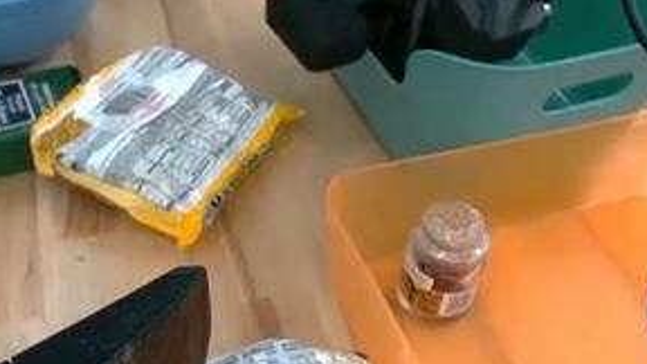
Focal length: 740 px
How far does the small jar extend at its longest (mm)?
Answer: 64
How far is the small jar from where the picture was taken (mm)?
Answer: 354
Give me the width of the small jar, please. Report lengths in mm.
Answer: 38
